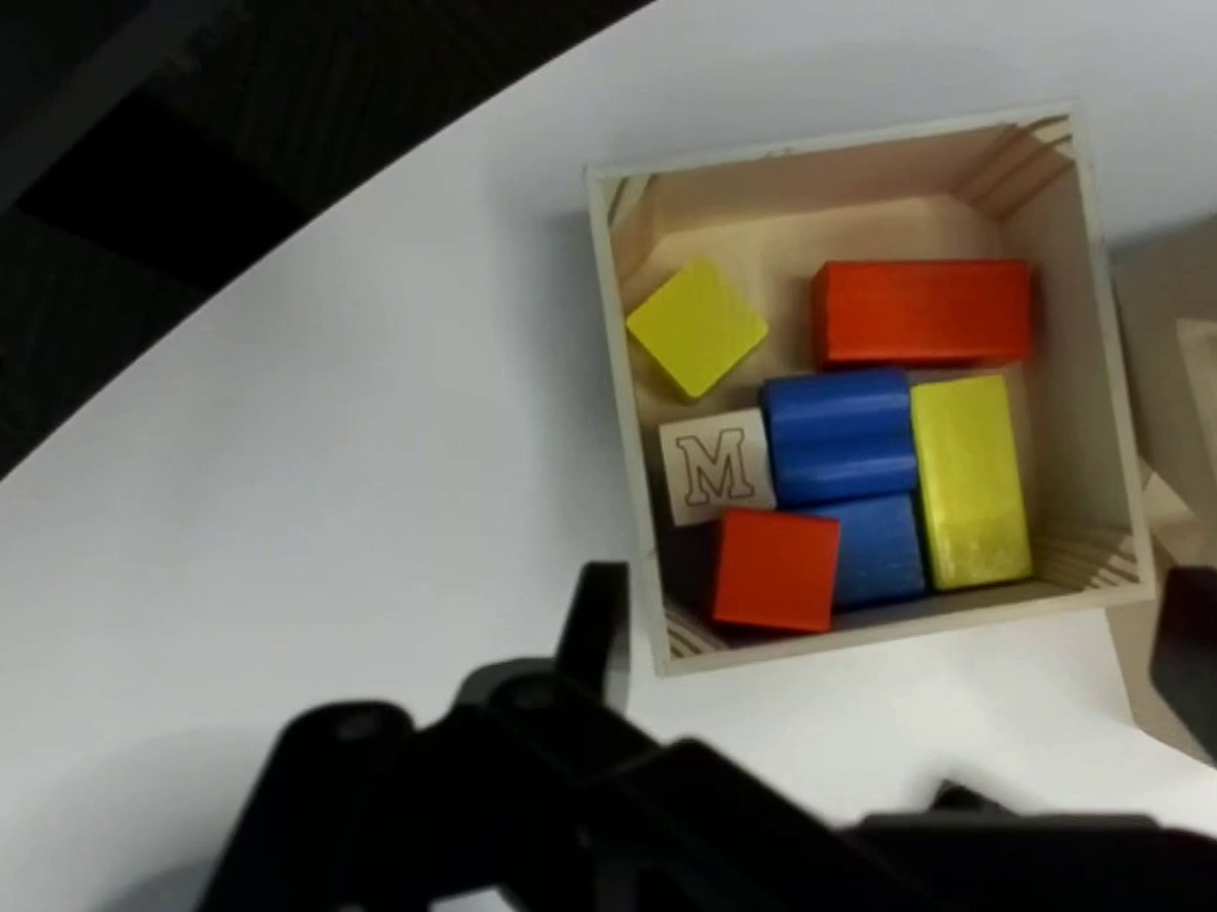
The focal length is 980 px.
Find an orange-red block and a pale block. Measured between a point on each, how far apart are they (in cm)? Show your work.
Orange-red block: at (906, 313), depth ≈ 28.3 cm
Pale block: at (715, 444), depth ≈ 28.1 cm
Difference in the image plane ≈ 6.7 cm
Depth difference = 28.3 − 28.1 = 0.2 cm
Distance = √(difference in the image plane² + depth difference²) = √(6.7² + 0.2²) = 6.7 cm
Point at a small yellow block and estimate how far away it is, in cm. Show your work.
Position in the image: (960, 411)
Edge pixels: (922, 488), (1019, 474)
Size in the image = √((1019 − 922)² + (488 − 474)²) = 98 px
Physical size ≈ 2.9 cm
Distance from the camera = focal length × physical size ÷ size in the image = 980 × 2.9 ÷ 98 = 29.0 cm
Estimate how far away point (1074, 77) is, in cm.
32.0
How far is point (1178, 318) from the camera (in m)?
0.234
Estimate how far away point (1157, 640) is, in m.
0.159
